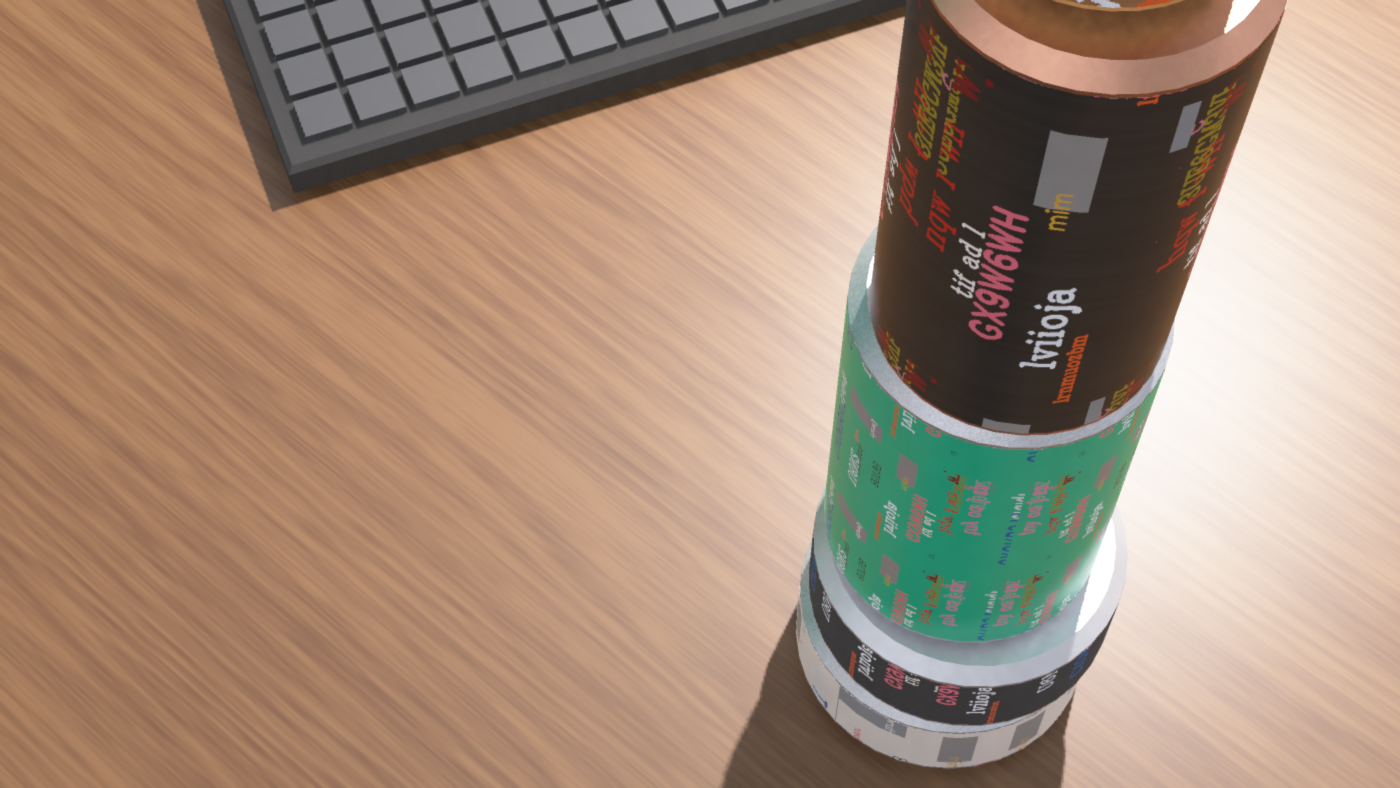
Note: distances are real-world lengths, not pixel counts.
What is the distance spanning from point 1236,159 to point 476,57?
26.3 cm

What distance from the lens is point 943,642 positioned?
54.8 centimetres

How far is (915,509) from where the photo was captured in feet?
1.617

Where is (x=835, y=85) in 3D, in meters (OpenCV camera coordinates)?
(0.048, -0.108, 0.735)

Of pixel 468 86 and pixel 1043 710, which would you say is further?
pixel 468 86

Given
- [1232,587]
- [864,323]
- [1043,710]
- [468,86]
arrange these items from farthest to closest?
1. [468,86]
2. [1232,587]
3. [1043,710]
4. [864,323]

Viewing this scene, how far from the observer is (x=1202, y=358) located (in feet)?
2.219

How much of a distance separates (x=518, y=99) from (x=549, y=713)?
22.0 centimetres

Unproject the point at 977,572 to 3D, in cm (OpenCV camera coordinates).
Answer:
(6.7, 4.3, 50.8)

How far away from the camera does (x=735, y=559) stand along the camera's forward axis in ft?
2.095

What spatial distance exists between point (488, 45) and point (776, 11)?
0.101m

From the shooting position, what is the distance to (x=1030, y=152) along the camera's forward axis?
1.209ft

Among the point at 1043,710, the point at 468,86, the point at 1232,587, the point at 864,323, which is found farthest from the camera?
the point at 468,86

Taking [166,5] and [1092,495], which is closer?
[1092,495]

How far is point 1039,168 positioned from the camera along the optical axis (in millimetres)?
371

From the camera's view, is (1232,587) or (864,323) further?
(1232,587)

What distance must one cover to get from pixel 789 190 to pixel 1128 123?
0.357 m

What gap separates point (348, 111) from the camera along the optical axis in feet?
2.331

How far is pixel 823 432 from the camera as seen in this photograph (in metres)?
0.662

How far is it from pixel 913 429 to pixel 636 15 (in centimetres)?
30.6

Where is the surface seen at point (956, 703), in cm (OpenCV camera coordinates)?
(6.8, 8.2, 55.6)

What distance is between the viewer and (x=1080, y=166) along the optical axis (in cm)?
36.8

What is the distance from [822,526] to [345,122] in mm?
241
